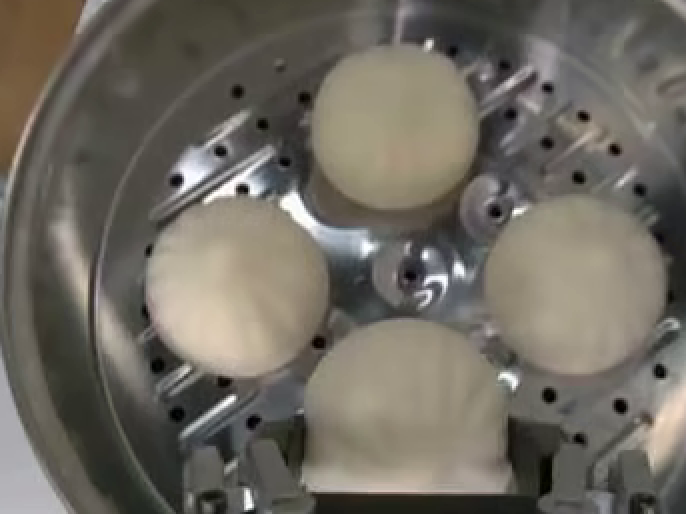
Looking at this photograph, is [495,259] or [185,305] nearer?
[185,305]

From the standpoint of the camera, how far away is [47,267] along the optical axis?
0.831 ft

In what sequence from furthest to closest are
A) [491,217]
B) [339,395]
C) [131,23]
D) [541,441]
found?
[491,217], [131,23], [339,395], [541,441]

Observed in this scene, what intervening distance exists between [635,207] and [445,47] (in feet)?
0.405

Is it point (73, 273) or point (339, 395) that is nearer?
point (339, 395)

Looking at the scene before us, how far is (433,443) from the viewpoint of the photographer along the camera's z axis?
215mm

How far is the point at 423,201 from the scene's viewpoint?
0.963 feet

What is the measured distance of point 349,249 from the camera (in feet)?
0.993

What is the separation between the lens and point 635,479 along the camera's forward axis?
15.5 cm

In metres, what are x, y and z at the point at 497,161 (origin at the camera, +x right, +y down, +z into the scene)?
(0.074, -0.046, 0.312)

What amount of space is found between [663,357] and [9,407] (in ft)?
1.291

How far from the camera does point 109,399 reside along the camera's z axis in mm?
276

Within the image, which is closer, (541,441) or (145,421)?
(541,441)

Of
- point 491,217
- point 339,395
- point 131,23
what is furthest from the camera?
point 491,217

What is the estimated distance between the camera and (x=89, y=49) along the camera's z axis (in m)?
0.259

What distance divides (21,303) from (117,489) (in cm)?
7.3

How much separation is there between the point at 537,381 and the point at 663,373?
2.21 inches

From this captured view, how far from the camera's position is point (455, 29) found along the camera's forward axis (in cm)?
33.2

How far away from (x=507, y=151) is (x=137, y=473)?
0.219 meters

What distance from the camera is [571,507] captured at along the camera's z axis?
145 millimetres

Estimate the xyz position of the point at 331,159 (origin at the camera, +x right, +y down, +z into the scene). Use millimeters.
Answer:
(-5, -43, 291)

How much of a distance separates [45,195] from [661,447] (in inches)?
10.39

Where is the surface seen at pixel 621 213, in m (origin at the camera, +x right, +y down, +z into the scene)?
(0.113, -0.018, 0.262)
